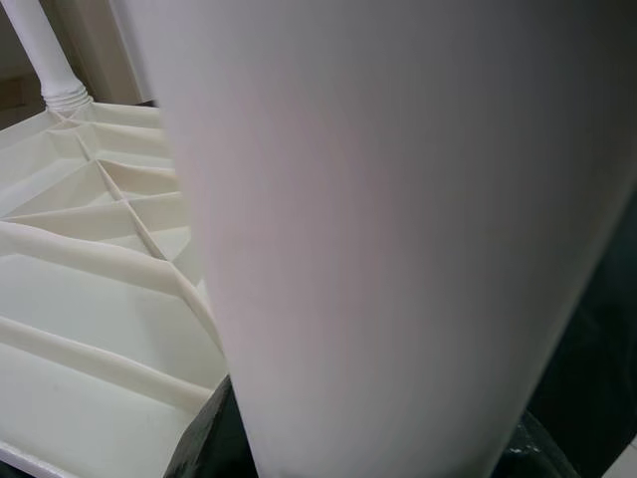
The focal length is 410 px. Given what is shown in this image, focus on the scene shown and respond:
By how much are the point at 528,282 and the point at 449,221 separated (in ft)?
0.04

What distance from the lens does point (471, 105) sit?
32 mm

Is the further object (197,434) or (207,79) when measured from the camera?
(197,434)

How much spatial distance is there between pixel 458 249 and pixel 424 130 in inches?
0.44

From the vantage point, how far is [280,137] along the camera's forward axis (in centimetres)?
3.5

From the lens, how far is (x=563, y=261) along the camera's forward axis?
3.9cm

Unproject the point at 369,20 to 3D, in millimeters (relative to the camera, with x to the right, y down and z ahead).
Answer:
(4, -17, 32)

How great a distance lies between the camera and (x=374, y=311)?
0.131ft

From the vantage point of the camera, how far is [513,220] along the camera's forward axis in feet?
0.12

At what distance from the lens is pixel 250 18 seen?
3.2cm

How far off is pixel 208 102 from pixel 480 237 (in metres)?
0.03

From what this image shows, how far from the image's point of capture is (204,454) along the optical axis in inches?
2.13

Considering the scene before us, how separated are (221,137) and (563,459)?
0.06 meters

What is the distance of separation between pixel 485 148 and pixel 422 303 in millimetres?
15

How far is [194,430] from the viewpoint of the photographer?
59 mm

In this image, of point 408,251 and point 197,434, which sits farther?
point 197,434

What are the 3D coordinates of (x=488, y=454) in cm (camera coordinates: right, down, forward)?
(2.2, 2.9, 5.4)

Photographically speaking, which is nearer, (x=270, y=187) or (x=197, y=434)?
(x=270, y=187)

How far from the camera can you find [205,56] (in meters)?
0.03

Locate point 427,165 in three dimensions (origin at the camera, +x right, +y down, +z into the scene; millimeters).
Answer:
(9, -6, 34)
